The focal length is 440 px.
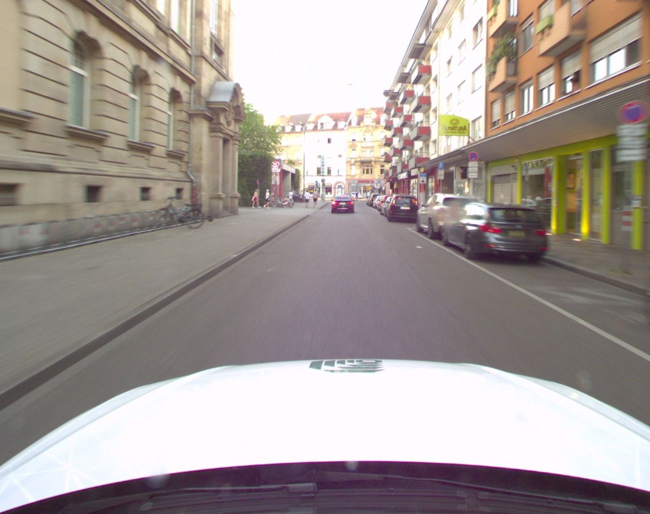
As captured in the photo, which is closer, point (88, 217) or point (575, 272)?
point (575, 272)

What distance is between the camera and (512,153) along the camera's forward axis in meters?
19.4

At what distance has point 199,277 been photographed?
800cm

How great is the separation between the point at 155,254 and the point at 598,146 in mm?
13224

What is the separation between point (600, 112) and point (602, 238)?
161 inches

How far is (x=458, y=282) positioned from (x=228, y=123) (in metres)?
19.1

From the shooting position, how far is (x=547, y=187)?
1935cm

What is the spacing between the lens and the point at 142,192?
1647 cm

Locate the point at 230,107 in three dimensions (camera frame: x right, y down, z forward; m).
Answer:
(-5.31, -8.28, 24.07)

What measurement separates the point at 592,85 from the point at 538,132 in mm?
2201

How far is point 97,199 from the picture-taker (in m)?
13.4

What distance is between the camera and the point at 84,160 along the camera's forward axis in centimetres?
1265

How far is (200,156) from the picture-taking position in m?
21.0

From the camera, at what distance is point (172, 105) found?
65.0ft

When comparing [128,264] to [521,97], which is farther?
[521,97]

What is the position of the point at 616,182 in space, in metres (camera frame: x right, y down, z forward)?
(8.69, -2.20, 12.78)

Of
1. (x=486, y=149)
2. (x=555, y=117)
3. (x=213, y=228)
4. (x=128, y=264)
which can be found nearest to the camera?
(x=128, y=264)

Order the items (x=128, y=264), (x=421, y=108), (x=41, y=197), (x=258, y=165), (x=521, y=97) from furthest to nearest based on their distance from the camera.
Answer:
(x=258, y=165) → (x=421, y=108) → (x=521, y=97) → (x=41, y=197) → (x=128, y=264)

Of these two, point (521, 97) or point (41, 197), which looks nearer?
point (41, 197)

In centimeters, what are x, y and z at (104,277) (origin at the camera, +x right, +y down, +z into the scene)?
(-368, 30, 771)

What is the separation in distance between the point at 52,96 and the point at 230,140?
1440 cm

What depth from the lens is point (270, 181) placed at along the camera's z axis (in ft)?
142

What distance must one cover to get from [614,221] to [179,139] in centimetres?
1742
